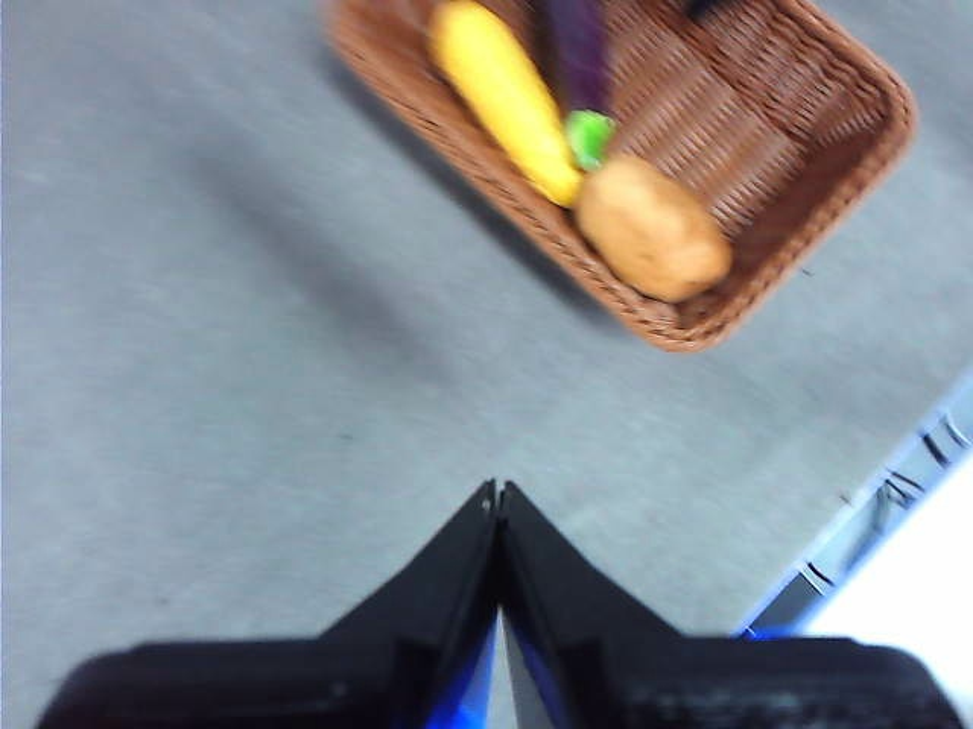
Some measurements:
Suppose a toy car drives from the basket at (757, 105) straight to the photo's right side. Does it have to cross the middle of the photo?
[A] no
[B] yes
[A]

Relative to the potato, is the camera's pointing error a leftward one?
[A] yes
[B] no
[A]

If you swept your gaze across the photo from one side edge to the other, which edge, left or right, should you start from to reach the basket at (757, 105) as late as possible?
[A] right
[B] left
[B]

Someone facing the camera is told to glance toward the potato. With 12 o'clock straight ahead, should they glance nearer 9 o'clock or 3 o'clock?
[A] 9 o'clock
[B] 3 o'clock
[A]

